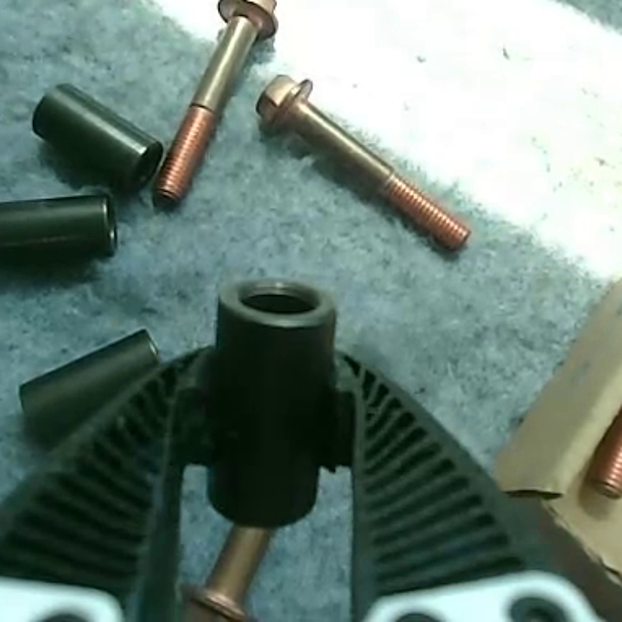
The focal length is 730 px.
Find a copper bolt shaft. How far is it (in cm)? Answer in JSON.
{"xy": [235, 567], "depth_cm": 17.4}
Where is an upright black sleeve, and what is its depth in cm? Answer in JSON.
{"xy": [277, 328], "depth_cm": 11.2}
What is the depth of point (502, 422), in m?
0.203
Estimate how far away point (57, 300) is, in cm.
20.3
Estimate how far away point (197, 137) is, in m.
0.219
